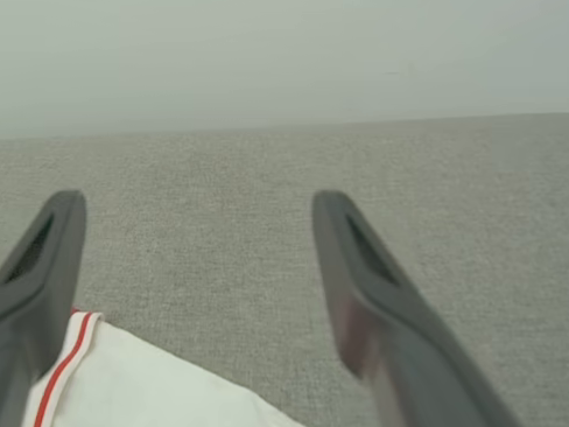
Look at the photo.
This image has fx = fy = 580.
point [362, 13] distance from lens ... 614 mm
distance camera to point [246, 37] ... 623 mm
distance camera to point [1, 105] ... 657 mm
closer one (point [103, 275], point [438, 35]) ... point [103, 275]
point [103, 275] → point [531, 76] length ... 538 mm
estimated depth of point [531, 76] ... 666 mm
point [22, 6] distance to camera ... 587 mm
